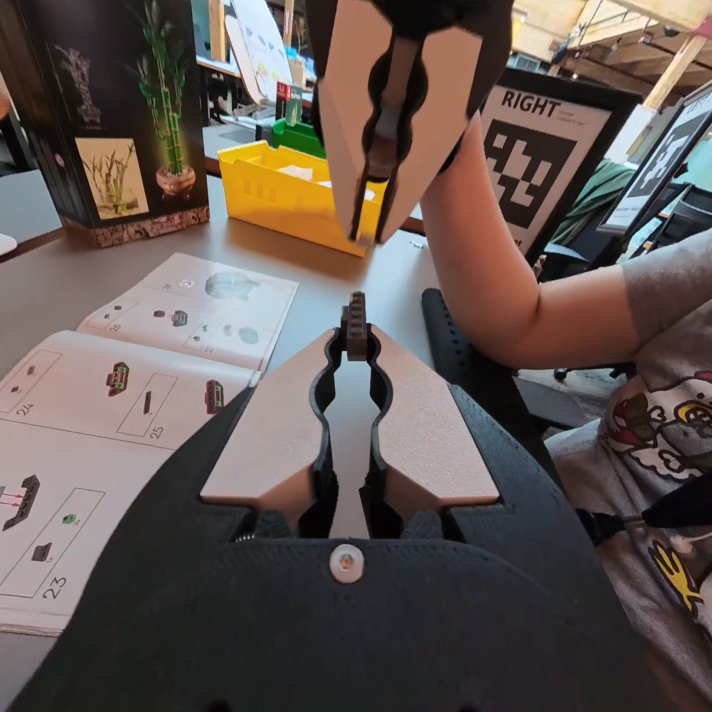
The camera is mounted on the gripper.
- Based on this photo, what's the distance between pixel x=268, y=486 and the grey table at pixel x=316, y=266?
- 0.472 m.
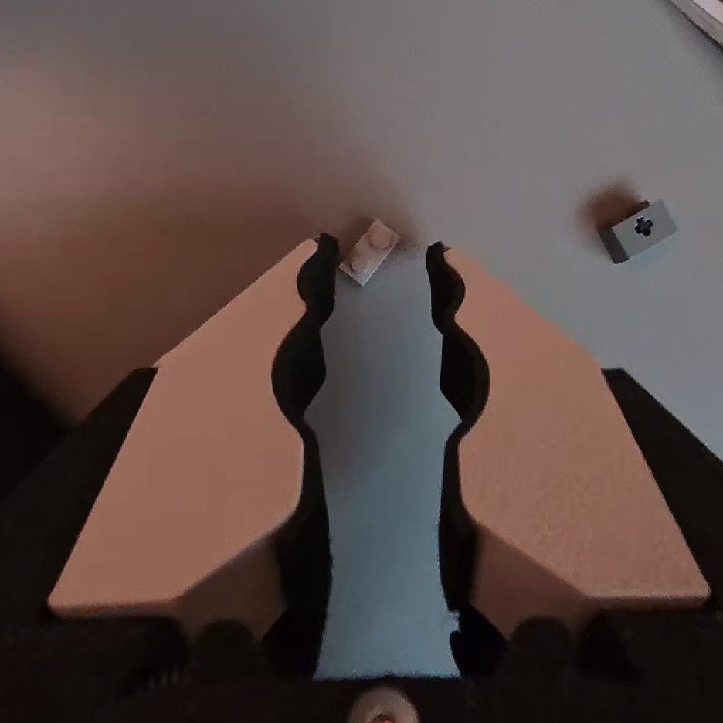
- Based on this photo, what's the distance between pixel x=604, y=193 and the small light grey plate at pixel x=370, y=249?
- 0.066 m.
